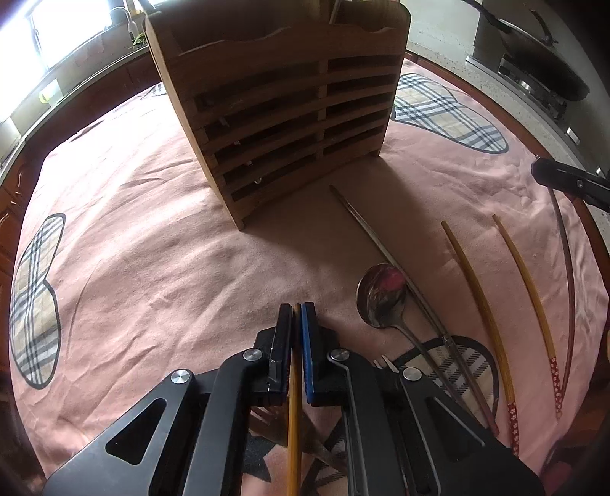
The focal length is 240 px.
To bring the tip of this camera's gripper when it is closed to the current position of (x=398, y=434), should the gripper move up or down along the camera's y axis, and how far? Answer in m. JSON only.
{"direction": "down", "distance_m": 0.022}

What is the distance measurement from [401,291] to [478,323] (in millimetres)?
71

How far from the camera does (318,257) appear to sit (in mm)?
142

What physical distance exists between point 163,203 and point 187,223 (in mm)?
36

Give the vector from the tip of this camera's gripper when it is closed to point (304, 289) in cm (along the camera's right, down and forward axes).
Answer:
(0.6, -1.3, 0.3)

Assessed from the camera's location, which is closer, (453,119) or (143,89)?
(453,119)

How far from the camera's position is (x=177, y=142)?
20.8 centimetres

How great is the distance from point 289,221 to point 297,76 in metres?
0.091

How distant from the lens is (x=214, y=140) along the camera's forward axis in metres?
0.095

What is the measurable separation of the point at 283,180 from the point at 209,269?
0.240 ft

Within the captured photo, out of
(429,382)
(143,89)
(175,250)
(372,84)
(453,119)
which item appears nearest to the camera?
(429,382)

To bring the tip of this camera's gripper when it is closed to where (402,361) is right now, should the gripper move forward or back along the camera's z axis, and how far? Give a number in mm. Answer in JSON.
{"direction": "back", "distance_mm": 19}

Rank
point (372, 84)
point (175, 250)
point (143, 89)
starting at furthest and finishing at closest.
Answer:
point (143, 89)
point (175, 250)
point (372, 84)

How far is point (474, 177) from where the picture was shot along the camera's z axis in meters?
0.173

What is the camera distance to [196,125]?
0.275 ft

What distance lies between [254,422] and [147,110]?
1.351 ft

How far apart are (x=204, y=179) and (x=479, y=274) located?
22.9 cm

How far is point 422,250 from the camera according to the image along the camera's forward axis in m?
0.140

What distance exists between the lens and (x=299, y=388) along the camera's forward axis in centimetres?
10.3

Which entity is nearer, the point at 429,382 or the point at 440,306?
the point at 429,382

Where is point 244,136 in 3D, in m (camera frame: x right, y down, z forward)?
(-0.024, -0.055, 0.103)

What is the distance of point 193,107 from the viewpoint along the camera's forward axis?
0.076 m

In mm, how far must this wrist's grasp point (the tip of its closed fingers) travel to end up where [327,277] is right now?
28

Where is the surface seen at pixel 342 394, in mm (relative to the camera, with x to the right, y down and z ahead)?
(16, 48, 67)

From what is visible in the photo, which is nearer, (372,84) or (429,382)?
(429,382)

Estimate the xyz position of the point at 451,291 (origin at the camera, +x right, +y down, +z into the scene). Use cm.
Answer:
(10.2, 2.7, 12.6)

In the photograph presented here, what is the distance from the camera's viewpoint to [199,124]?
0.084m
